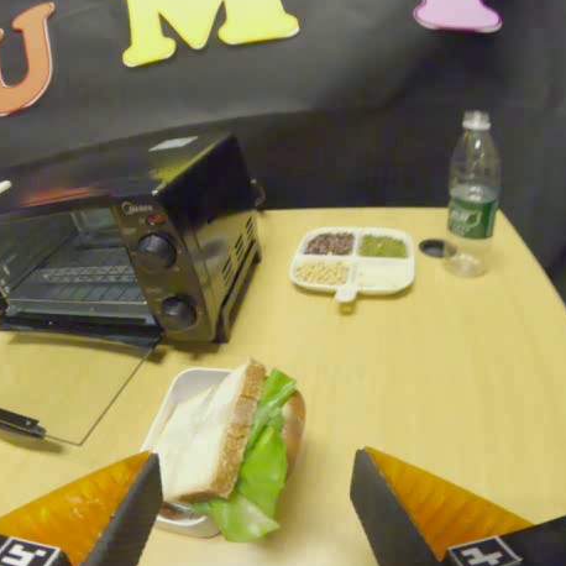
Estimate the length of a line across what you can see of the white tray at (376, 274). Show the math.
True size ≈ 15.6 cm
Opposite edges: (291, 264), (414, 264)
Apparent size = 414 − 291 = 123 px
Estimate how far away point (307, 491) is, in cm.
25.6
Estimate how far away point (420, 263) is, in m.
0.474
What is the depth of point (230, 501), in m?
0.181
